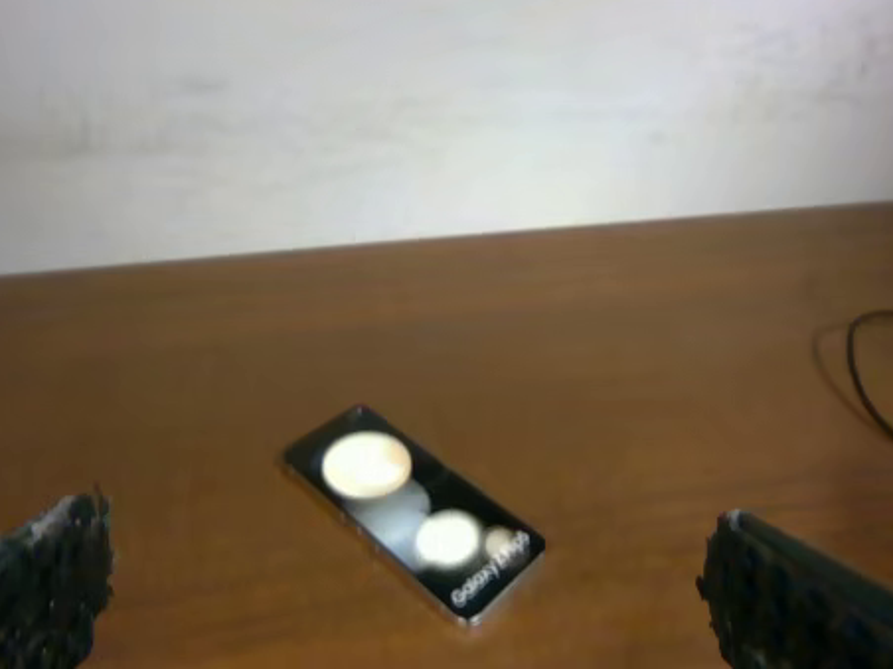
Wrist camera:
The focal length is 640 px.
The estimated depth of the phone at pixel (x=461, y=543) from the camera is 35.6 cm.
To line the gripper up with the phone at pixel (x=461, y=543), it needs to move 2.3 cm to the right.
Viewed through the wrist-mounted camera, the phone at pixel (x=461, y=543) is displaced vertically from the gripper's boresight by 19.9 cm down.
